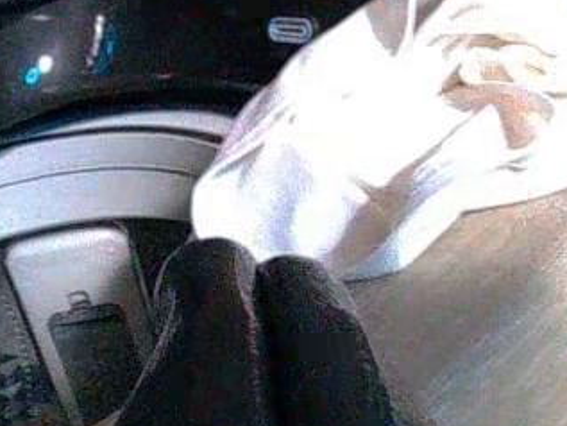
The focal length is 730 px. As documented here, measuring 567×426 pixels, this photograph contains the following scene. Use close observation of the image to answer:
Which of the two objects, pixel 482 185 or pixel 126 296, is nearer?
pixel 482 185

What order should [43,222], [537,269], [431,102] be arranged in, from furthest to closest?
[43,222], [431,102], [537,269]

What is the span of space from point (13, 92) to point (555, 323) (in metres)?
0.401

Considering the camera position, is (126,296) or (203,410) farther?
(126,296)

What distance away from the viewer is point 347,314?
79 mm

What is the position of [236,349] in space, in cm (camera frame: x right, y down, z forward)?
(-0.5, 1.3, 7.1)

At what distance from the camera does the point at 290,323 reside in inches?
3.03

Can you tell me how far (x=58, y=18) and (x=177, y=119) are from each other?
11.1cm

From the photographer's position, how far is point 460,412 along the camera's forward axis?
166 mm

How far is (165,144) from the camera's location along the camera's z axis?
0.543 meters

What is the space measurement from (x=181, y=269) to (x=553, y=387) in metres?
0.140

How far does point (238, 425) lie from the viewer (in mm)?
62

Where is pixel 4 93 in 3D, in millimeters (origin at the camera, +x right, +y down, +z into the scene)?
(-192, -82, 480)

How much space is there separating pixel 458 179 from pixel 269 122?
85mm

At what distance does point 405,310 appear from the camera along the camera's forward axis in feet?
0.637

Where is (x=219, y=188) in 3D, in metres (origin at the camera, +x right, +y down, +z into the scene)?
(-0.027, -0.009, 0.292)

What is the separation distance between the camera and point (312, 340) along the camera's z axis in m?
0.073

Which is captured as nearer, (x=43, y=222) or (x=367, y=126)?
(x=367, y=126)

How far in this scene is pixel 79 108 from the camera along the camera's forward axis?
0.540 m

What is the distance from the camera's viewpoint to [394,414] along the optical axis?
0.067m

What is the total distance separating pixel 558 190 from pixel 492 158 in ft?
0.079

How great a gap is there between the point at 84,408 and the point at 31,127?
31.9cm

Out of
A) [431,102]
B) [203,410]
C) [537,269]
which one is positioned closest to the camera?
[203,410]
